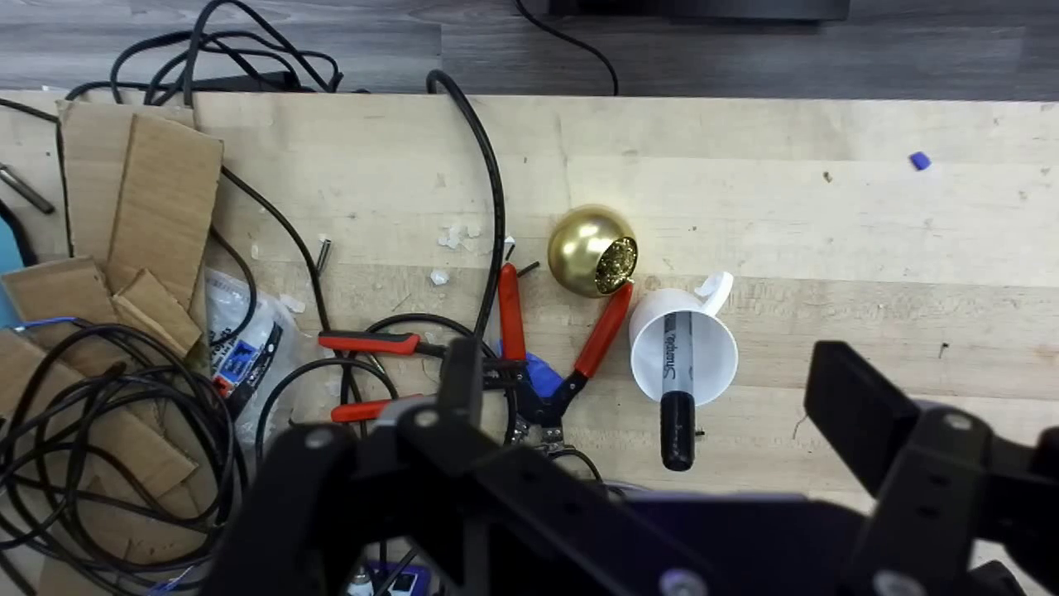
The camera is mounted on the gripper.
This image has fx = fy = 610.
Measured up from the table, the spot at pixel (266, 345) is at sixteen millimetres.
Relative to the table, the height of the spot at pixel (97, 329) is sixty-seven millimetres.
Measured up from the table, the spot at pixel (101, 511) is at forty-five millimetres.
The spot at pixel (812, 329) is zero millimetres above the table.
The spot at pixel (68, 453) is sixty-six millimetres above the table.
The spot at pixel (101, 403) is seventy-three millimetres above the table.
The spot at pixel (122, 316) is forty-nine millimetres above the table.
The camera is four hundred eighty-eight millimetres above the table.
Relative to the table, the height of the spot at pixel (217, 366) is twenty-two millimetres.
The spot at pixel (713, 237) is zero millimetres above the table.
